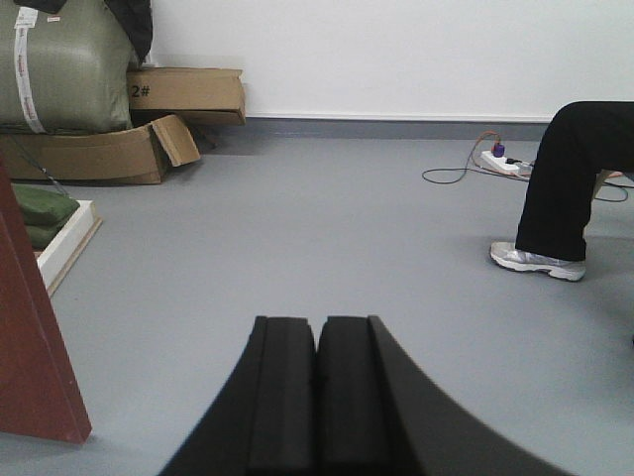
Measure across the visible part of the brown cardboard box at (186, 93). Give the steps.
Actual span ≈ 26.1 cm
Edge pixels: (186, 67), (186, 120)
Span in pixels = 120 - 67 = 53 px
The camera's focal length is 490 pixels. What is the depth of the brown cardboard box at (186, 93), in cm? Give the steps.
Distance from the camera = focal length × actual span / span in pixels = 490 × 26.1 / 53 = 241.3 cm
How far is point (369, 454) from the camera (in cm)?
8.6
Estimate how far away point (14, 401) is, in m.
1.01
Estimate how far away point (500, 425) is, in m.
1.15
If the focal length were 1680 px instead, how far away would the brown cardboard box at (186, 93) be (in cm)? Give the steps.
Distance from the camera = focal length × actual span / span in pixels = 1680 × 26.1 / 53 = 827.3 cm
